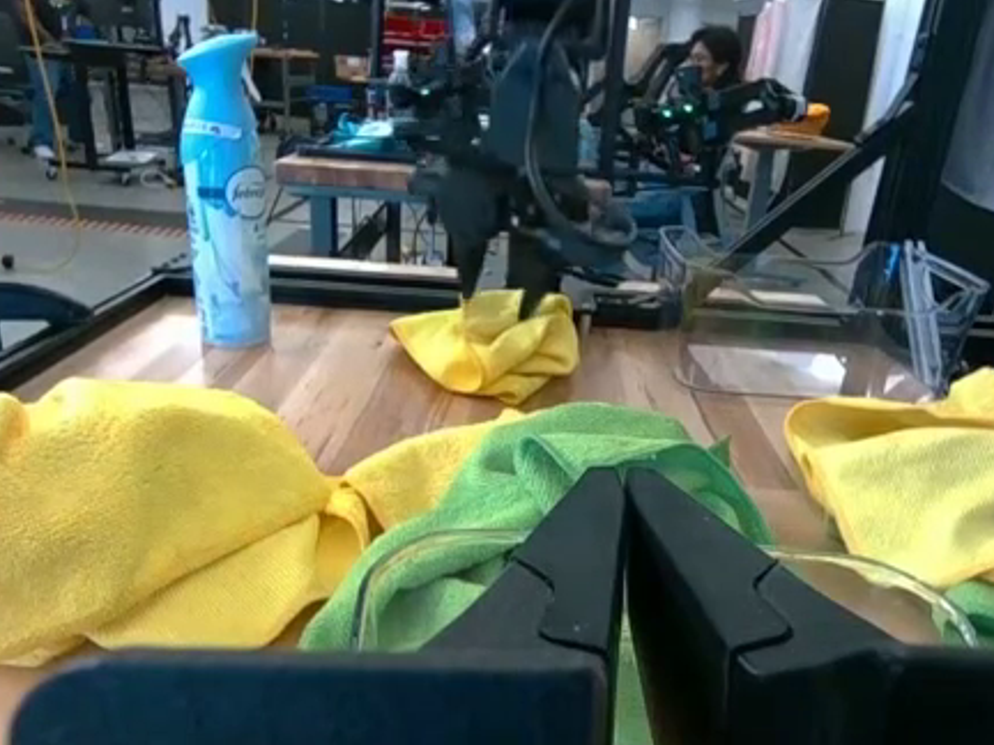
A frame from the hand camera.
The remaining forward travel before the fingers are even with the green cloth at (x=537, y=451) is 22.4 centimeters.
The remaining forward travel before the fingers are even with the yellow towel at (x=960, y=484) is 24.1 centimeters.
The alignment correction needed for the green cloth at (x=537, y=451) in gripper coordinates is 2.2 centimeters left and 9.9 centimeters down.
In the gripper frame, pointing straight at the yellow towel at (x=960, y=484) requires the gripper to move down.
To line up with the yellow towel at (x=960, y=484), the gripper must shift right.
